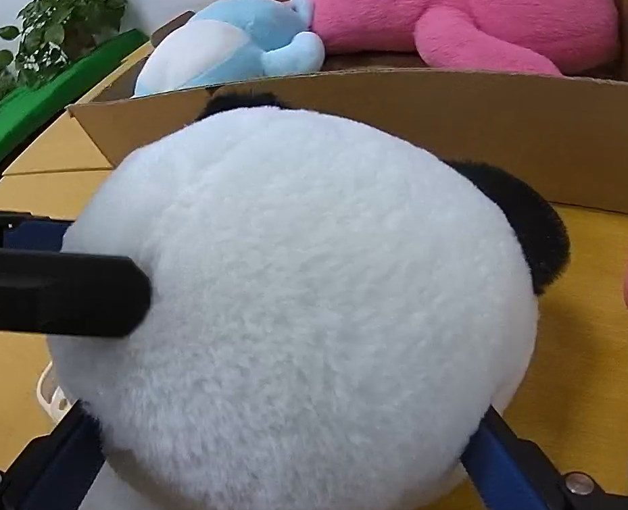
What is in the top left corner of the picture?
A leafy green plant
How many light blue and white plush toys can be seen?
One
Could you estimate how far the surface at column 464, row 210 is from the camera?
Roughly 4.0 in
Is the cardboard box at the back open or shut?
The cardboard box is open at the top.
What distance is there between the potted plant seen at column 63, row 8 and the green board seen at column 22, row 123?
Roughly 16.5 in
